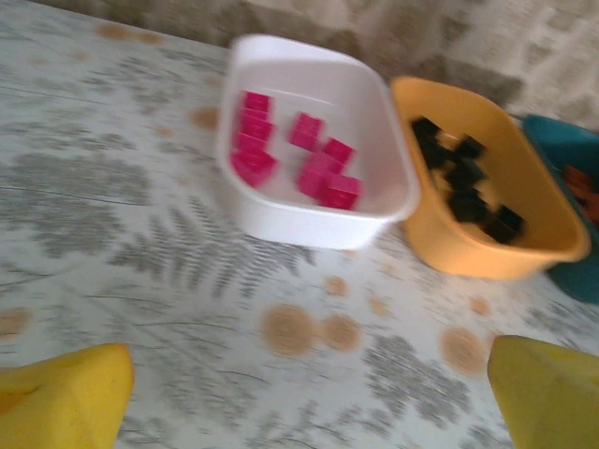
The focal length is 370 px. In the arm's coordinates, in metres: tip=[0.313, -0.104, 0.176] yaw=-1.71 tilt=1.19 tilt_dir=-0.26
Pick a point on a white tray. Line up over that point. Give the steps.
White tray: pixel (318, 225)
Going straight down, the gripper lands: below the picture
Error right in the picture ~ 0.042 m
Error up in the picture ~ 0.147 m
Picture right, in the arm's axes = (cos(yaw), sin(yaw)) = (cos(-1.71), sin(-1.71)) = (-0.139, -0.990)
Picture up, in the arm's axes = (-sin(yaw), cos(yaw)) = (0.990, -0.139)
Move = error right * picture right + error up * picture up = 0.042 * (-0.139, -0.990) + 0.147 * (0.990, -0.139) = (0.140, -0.062) m
New position = tip + move = (0.313, -0.104) + (0.140, -0.062) = (0.453, -0.166) m
Distance to move = sqrt(0.140**2 + (-0.062)**2) = 0.153 m
Lined up before the move (within 0.02 m)? 0.153 >= 0.02, so no
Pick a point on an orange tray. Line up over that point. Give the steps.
Orange tray: pixel (468, 253)
Going straight down, the gripper lands: below the picture
Error right in the picture ~ 0.170 m
Error up in the picture ~ 0.144 m
Picture right, in the arm's axes = (cos(yaw), sin(yaw)) = (cos(-1.71), sin(-1.71)) = (-0.139, -0.990)
Picture up, in the arm's axes = (-sin(yaw), cos(yaw)) = (0.990, -0.139)
Move = error right * picture right + error up * picture up = 0.170 * (-0.139, -0.990) + 0.144 * (0.990, -0.139) = (0.119, -0.188) m
New position = tip + move = (0.313, -0.104) + (0.119, -0.188) = (0.432, -0.292) m
Distance to move = sqrt(0.119**2 + (-0.188)**2) = 0.222 m
Lined up before the move (within 0.02 m)? 0.222 >= 0.02, so no
